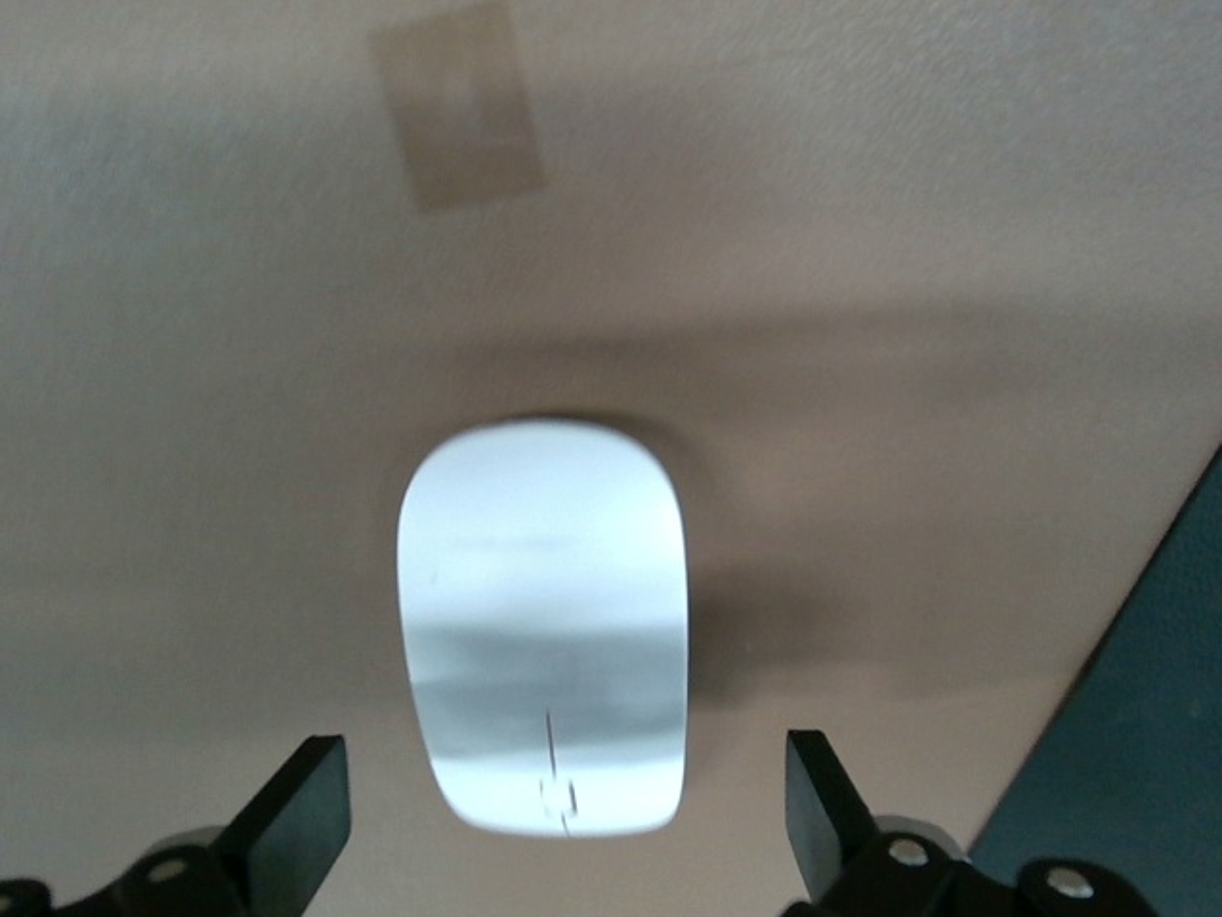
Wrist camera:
(1) Can I get the width of the small white oval mouse in inches?
Solution: 2.3 in.
(2) So how far away from us is the small white oval mouse in this picture in inches?
Solution: 5.9 in.
